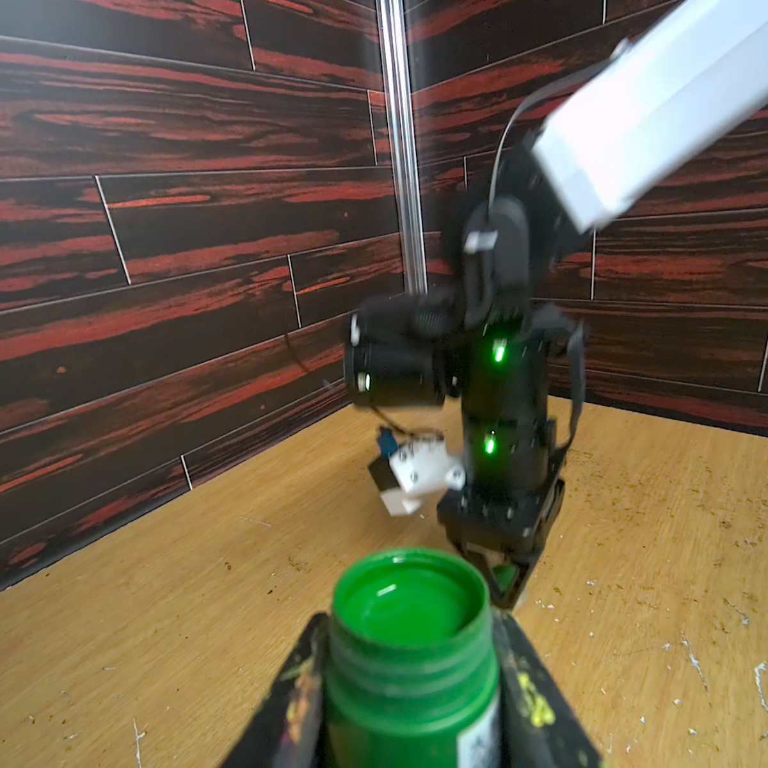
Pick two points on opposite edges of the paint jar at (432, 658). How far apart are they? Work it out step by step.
Physical span ≈ 2.6 cm
Endpoints: (328, 658), (495, 658)
Span in the image = 495 - 328 = 167 px
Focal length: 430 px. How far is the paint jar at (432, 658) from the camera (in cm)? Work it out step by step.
Depth = focal length × physical span / span in the image = 430 × 2.6 / 167 = 6.7 cm
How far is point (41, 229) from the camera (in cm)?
43.2
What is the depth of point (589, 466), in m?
0.54
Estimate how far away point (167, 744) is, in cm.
29.9
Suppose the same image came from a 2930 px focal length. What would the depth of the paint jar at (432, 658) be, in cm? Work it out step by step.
Depth = focal length × physical span / span in the image = 2930 × 2.6 / 167 = 45.6 cm
